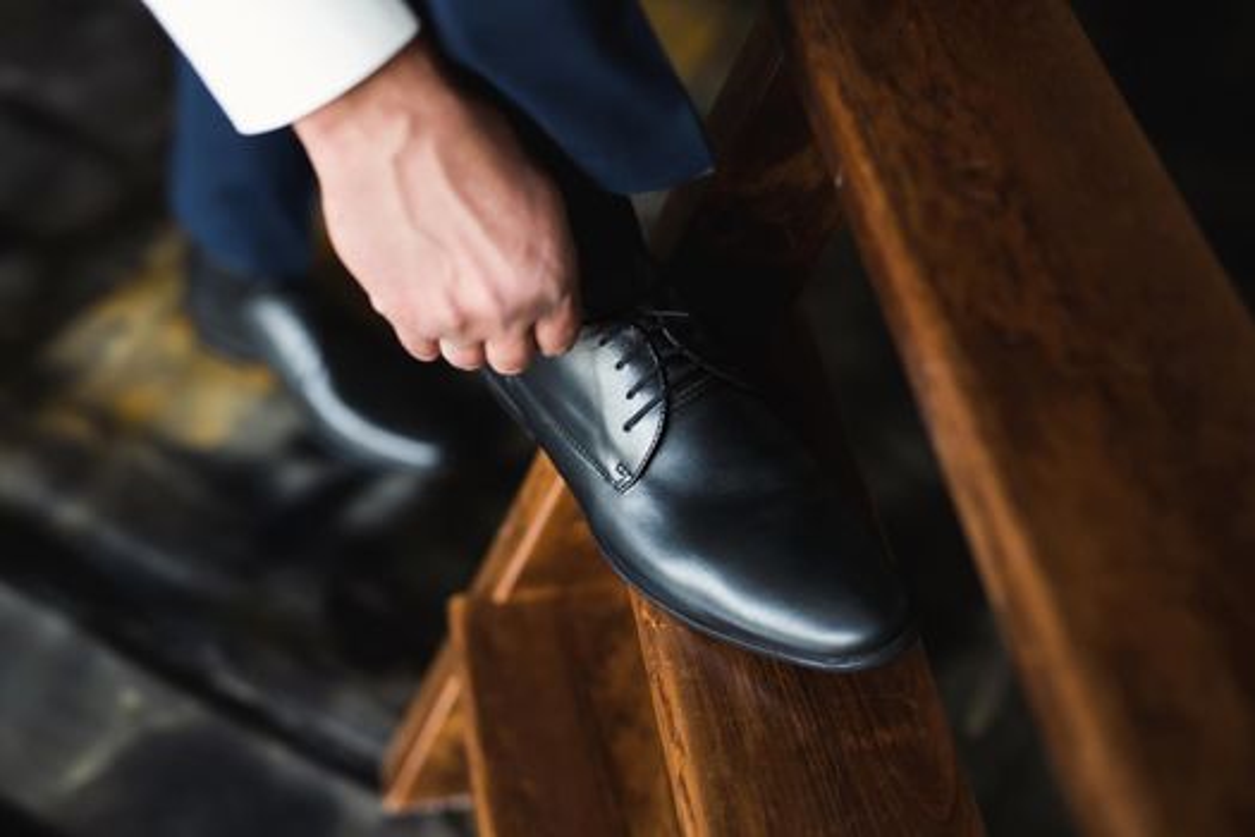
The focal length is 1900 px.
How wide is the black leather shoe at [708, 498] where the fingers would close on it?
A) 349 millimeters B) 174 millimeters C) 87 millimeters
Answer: C) 87 millimeters
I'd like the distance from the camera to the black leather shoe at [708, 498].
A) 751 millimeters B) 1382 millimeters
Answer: A) 751 millimeters
